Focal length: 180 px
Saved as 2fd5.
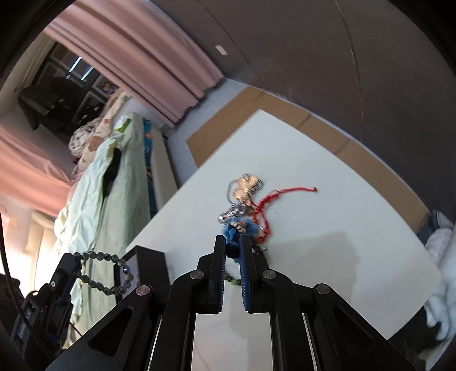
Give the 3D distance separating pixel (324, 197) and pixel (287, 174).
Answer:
56 millimetres
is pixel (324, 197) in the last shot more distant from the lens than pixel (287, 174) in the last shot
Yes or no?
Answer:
no
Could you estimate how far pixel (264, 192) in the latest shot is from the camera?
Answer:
219 millimetres
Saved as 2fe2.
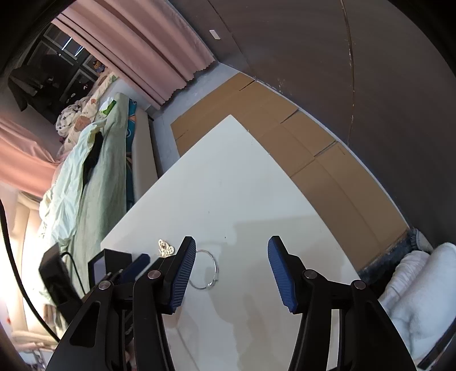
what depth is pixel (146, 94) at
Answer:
1194 millimetres
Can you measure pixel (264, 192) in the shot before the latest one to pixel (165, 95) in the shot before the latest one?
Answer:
1482 millimetres
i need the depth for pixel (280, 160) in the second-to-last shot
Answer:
221 millimetres
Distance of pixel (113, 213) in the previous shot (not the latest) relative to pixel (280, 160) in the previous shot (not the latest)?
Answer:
584 millimetres
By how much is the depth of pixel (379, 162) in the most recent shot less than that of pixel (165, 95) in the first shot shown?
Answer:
851 millimetres
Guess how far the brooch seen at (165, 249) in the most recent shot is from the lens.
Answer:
239 millimetres
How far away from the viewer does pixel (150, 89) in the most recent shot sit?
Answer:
1184 millimetres
